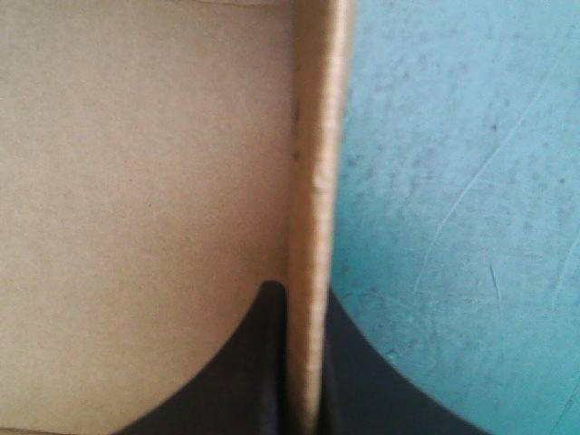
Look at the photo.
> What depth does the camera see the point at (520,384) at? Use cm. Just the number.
16.6
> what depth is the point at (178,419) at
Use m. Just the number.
0.062
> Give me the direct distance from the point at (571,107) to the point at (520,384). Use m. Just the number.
0.101
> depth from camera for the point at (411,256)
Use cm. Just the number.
16.3
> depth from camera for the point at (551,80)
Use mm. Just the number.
156
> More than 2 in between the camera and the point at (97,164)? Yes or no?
yes
